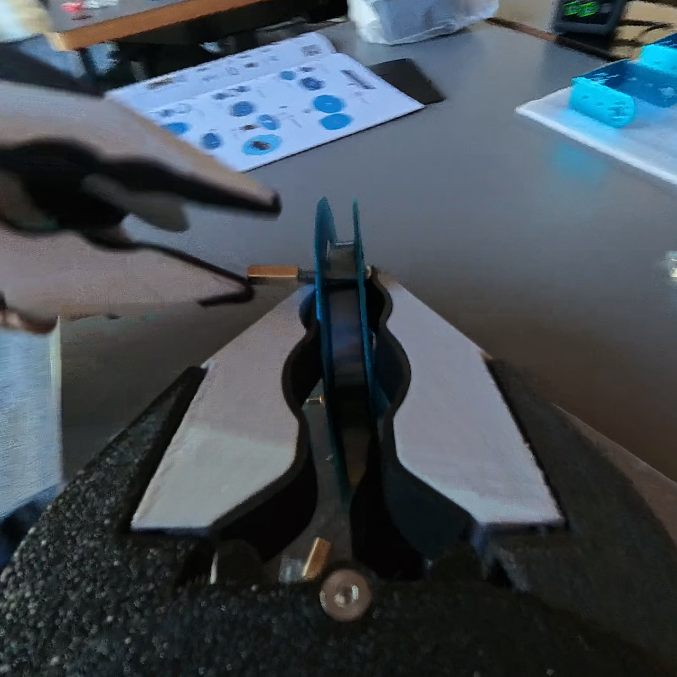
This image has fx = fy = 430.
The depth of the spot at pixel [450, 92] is 17 in.
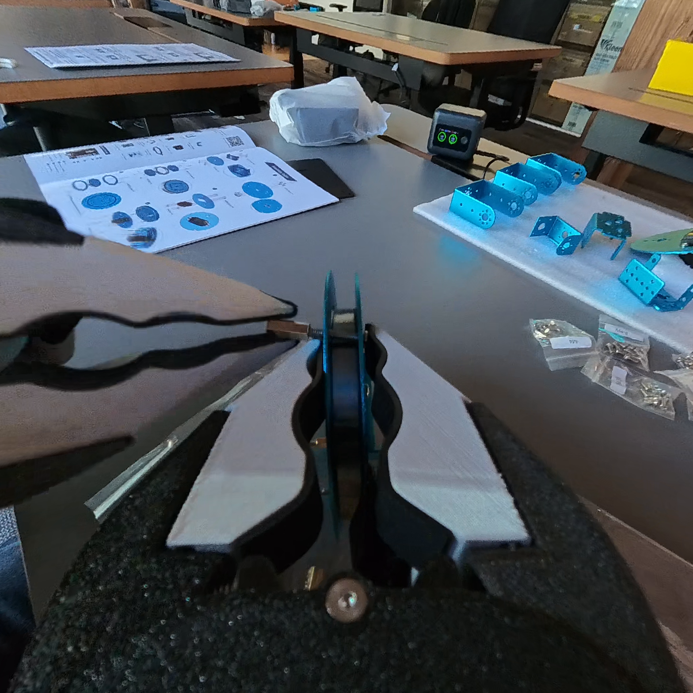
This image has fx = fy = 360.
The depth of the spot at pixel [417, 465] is 3 in.
